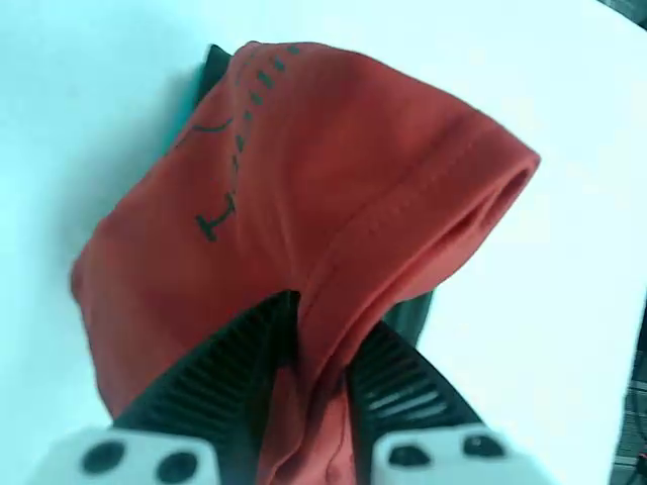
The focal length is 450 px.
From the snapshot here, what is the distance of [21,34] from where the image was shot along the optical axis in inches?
9.45

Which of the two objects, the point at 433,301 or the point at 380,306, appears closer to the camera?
the point at 380,306

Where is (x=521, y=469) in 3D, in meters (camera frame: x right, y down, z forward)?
(0.029, 0.035, 0.071)

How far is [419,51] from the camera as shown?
0.317 metres

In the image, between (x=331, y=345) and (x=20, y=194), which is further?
(x=20, y=194)

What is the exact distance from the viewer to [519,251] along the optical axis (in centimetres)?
35.6

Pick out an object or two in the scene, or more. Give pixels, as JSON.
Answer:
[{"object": "red shirt", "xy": [302, 191]}]

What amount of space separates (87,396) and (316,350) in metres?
0.205

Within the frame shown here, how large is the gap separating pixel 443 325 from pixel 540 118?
175mm

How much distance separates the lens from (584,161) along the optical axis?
37.1 centimetres

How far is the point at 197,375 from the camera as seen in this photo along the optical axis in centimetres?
9.5

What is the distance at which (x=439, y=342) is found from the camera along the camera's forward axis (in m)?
0.338

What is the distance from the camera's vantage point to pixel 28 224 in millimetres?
243

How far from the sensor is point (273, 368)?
4.30 inches

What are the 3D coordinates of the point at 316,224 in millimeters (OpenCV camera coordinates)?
(-4, -4, 112)

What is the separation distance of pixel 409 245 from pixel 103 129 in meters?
0.220

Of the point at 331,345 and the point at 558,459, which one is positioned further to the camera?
the point at 558,459

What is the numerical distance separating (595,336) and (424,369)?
35.9 cm
